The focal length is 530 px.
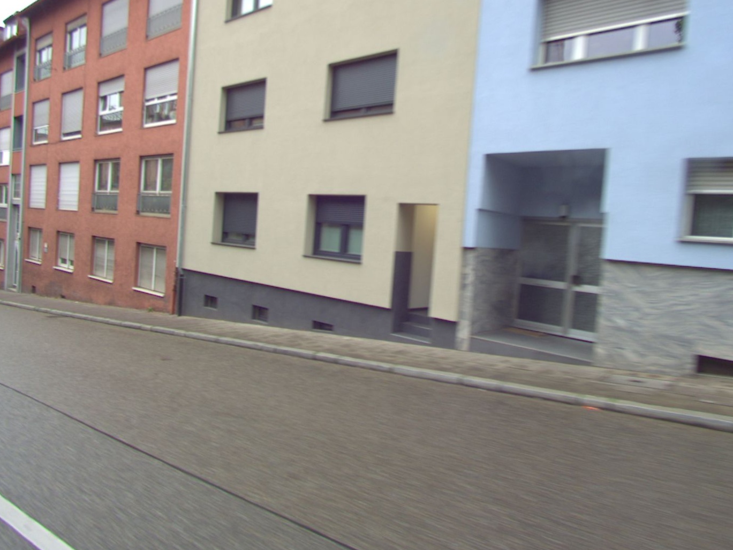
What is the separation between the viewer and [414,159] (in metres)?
9.66

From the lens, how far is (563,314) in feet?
31.8

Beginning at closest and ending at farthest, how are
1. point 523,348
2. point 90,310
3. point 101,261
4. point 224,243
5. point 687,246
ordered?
point 687,246
point 523,348
point 224,243
point 90,310
point 101,261

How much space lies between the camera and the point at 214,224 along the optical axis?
46.2 ft

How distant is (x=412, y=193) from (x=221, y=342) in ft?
15.9

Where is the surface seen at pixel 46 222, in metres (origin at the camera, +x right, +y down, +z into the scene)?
(-13.58, -2.16, 22.44)

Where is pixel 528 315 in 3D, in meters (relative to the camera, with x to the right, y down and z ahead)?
(3.06, 0.73, 10.17)

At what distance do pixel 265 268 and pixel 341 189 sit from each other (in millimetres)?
2927

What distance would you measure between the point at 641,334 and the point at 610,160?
287 cm

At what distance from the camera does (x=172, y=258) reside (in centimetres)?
1563

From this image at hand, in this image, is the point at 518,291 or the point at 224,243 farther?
the point at 224,243

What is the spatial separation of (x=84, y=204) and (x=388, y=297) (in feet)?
49.2

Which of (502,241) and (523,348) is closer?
(523,348)

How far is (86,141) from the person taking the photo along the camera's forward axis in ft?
65.0

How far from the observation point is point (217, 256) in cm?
1389

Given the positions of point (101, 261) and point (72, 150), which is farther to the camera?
point (72, 150)

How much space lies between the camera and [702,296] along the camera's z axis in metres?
6.89

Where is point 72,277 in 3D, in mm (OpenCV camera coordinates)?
(-11441, 90, 20658)

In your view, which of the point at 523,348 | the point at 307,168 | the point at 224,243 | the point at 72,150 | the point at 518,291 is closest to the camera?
the point at 523,348

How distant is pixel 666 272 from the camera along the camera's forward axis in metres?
7.17

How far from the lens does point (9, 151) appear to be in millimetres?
25771

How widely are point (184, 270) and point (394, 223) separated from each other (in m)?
7.54

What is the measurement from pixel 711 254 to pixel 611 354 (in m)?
2.52
